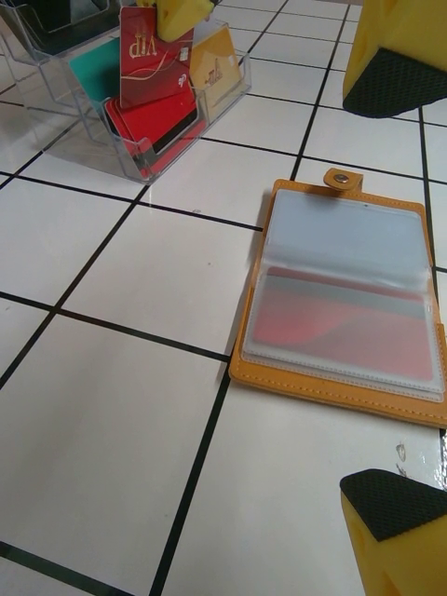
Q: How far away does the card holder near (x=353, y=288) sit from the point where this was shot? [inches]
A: Depth: 7.9 inches.
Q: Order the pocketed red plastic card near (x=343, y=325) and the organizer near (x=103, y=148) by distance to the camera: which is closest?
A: The pocketed red plastic card, by the look of it.
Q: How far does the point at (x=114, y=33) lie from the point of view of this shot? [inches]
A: Looks like 10.4 inches.
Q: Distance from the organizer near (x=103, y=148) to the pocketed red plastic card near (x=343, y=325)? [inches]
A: Best guess: 8.4 inches.
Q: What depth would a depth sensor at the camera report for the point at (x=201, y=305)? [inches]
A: The depth is 8.0 inches.
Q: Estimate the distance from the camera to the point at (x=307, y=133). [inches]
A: 12.8 inches, roughly.
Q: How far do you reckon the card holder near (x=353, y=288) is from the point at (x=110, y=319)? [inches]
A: Close to 5.2 inches.
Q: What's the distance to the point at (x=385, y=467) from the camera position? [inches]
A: I'd estimate 6.0 inches.
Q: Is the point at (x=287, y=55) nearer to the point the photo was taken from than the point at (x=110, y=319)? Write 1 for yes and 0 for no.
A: 0
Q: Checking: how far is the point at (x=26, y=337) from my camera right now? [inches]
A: The depth is 7.3 inches.
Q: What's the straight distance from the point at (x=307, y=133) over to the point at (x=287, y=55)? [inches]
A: ~7.4 inches
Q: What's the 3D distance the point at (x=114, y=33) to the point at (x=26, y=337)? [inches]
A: Approximately 8.9 inches.
